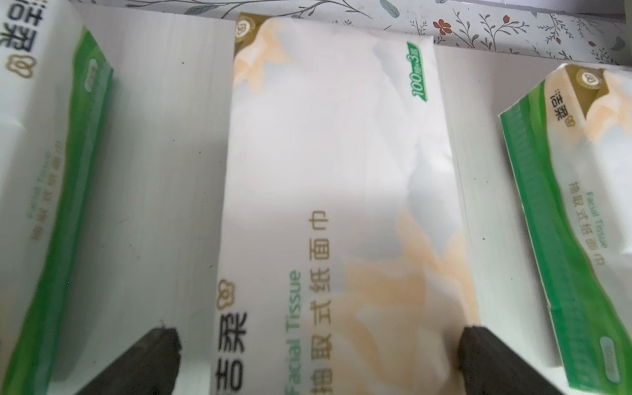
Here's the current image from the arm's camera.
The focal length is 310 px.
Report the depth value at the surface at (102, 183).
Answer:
14.7 cm
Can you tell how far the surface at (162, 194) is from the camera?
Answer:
14.9 cm
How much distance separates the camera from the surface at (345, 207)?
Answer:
10.1 cm
